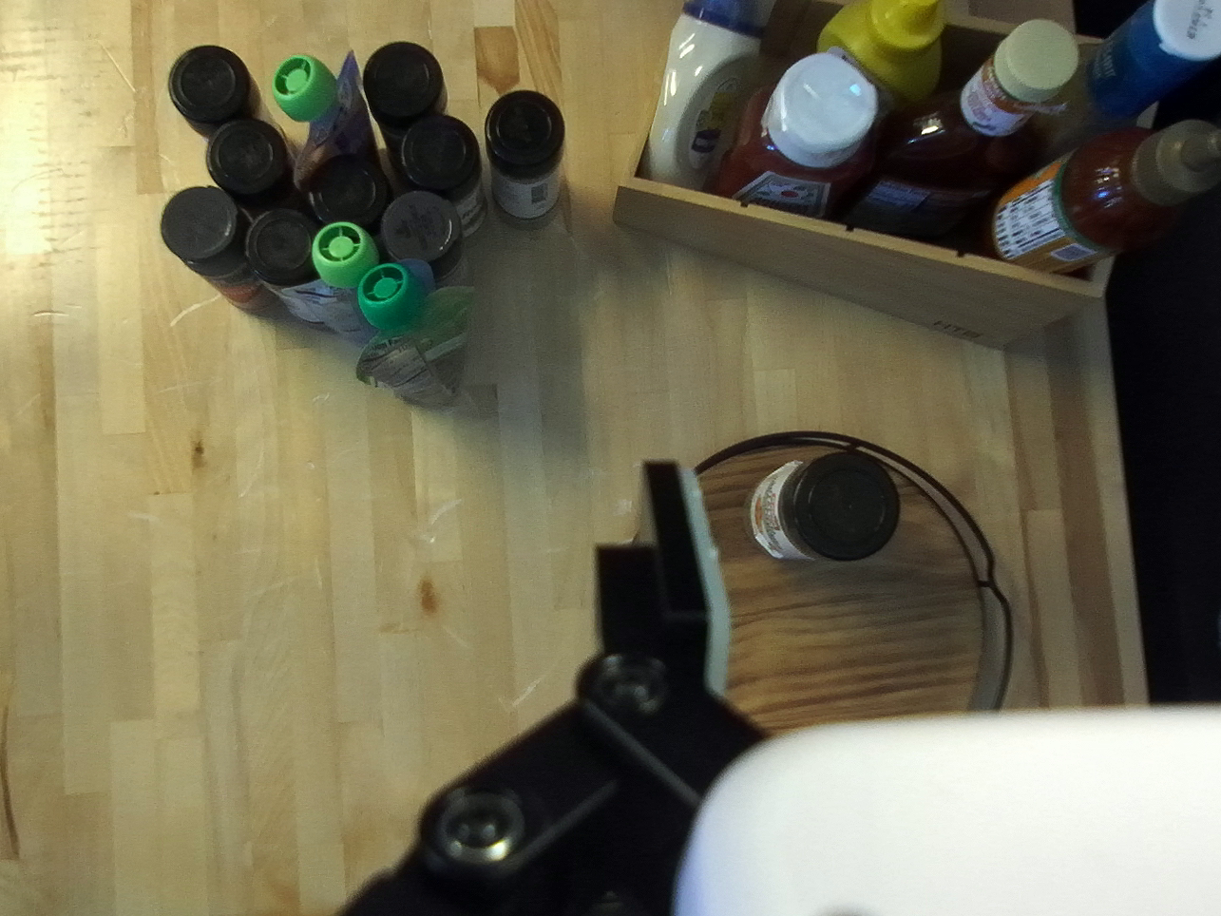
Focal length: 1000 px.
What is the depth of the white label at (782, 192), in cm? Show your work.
Physical size ~ 4.8 cm
Endpoints: (745, 185), (827, 201)
Apparent size = sqrt((827 - 745)**2 + (201 - 185)**2) = 84 px
Depth = focal length * physical size / apparent size = 1000 * 4.8 / 84 = 57.1 cm
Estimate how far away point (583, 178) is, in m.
0.66
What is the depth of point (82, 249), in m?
0.65
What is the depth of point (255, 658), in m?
0.63
